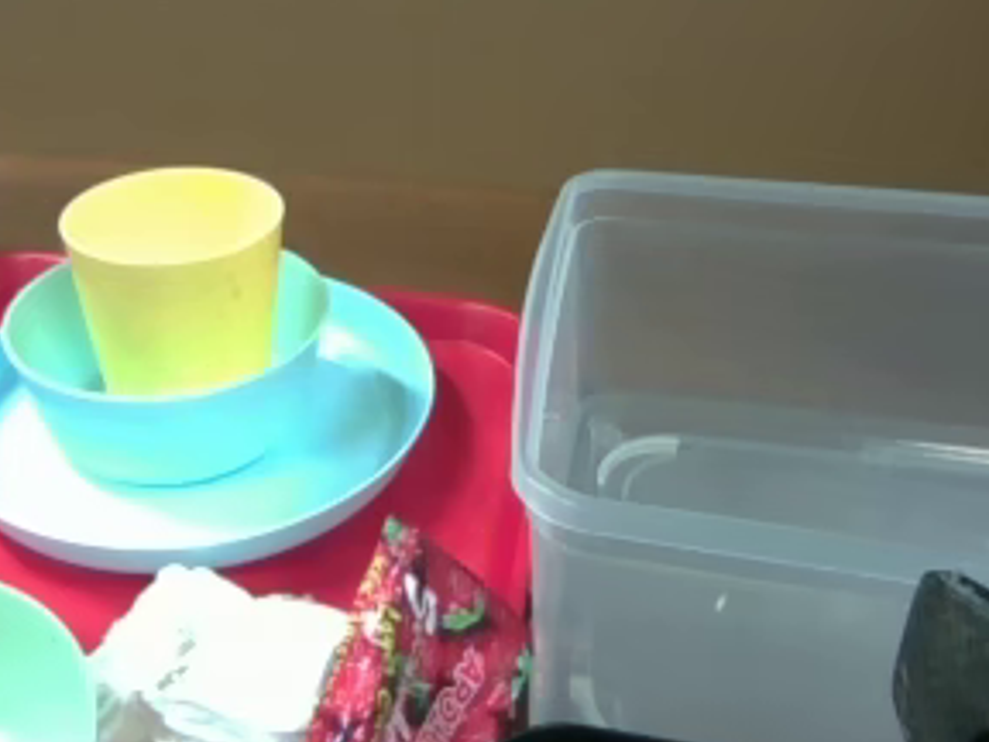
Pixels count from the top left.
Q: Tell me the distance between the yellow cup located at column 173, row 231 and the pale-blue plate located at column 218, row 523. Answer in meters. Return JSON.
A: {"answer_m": 0.100}
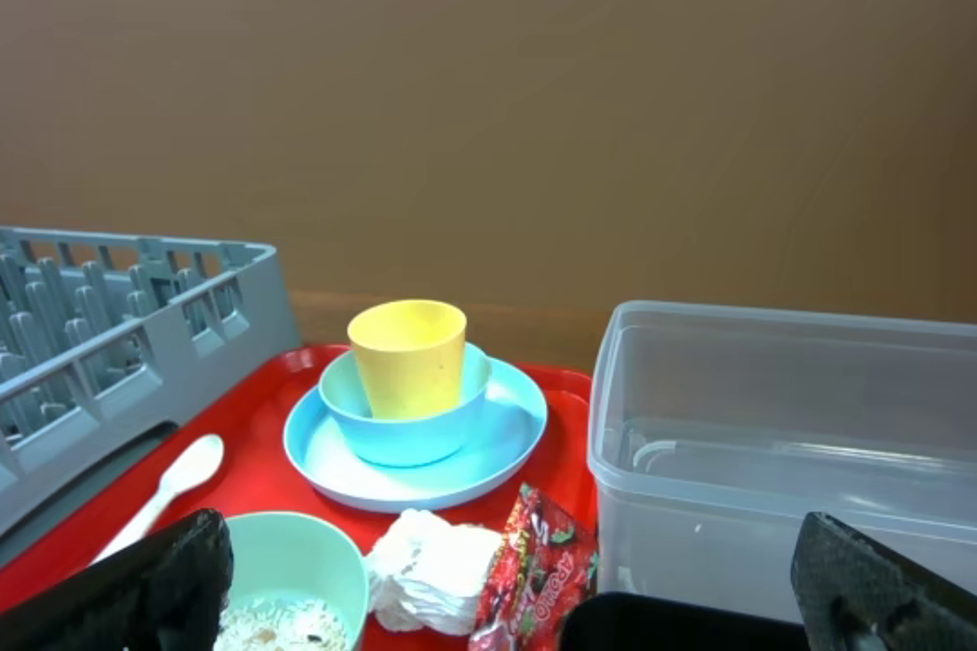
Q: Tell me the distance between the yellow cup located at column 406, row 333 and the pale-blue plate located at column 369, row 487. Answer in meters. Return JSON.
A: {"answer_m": 0.102}
